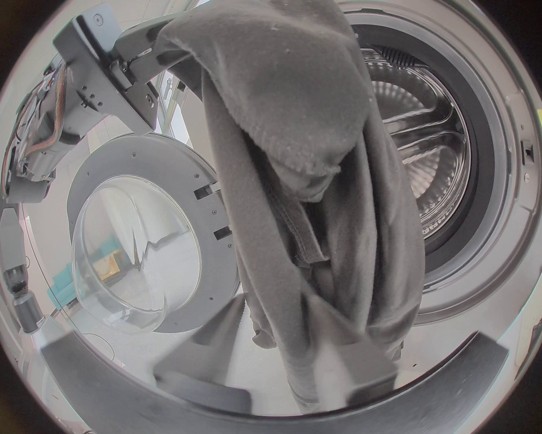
What's the camera depth reading for the point at (204, 229)? In millimetres, please. Roughly is fine. 240
Give me the depth of the point at (197, 222). In millimetres, please. Roughly is fine. 236
Report the point-to-point distance between the point at (200, 172) and the point at (206, 178). In millimetres, please. Roughly is fine. 15
